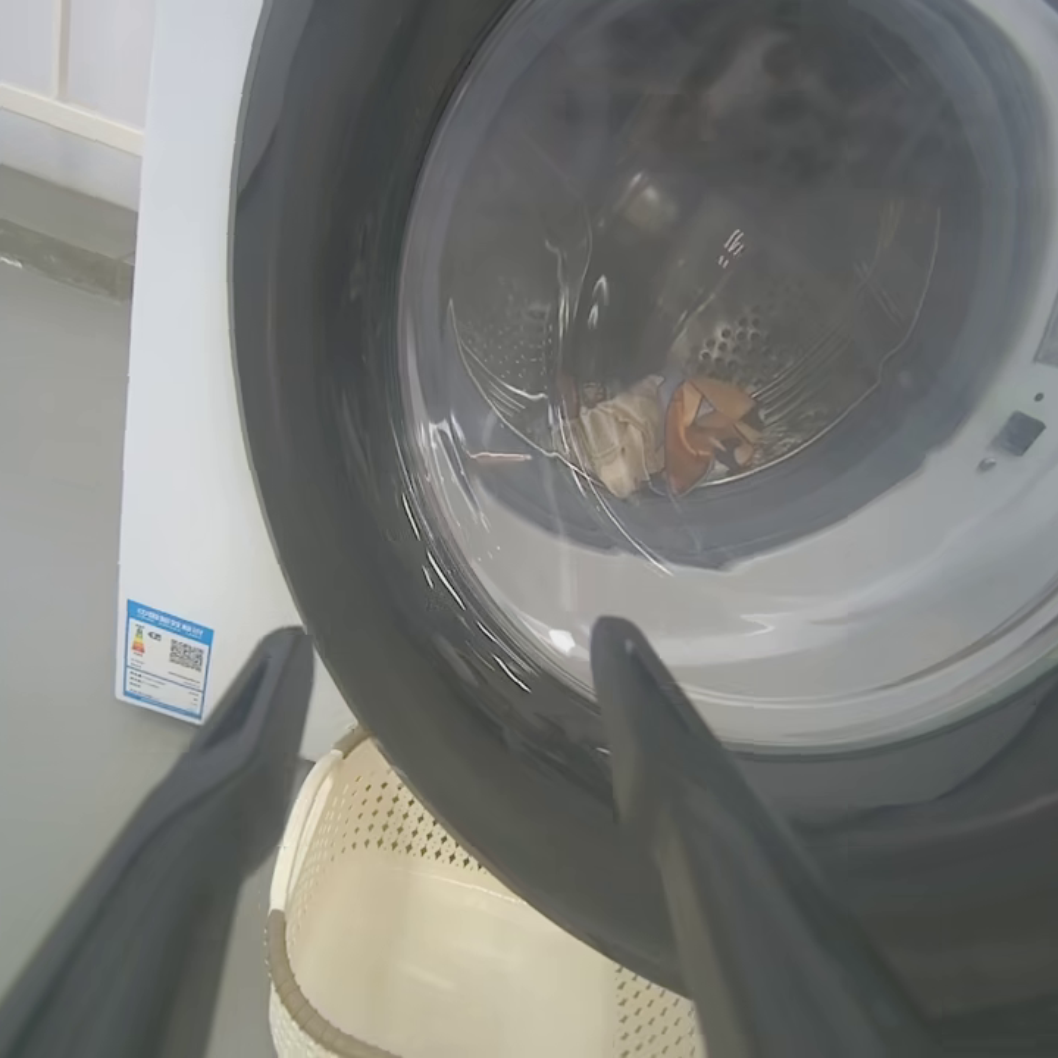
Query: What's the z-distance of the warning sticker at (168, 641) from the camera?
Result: Close to 53.5 cm.
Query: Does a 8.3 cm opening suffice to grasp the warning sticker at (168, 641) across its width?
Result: Yep.
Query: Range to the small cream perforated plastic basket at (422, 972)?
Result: Its depth is about 51.7 cm.
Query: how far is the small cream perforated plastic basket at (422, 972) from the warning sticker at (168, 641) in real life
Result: Just about 30.8 cm.
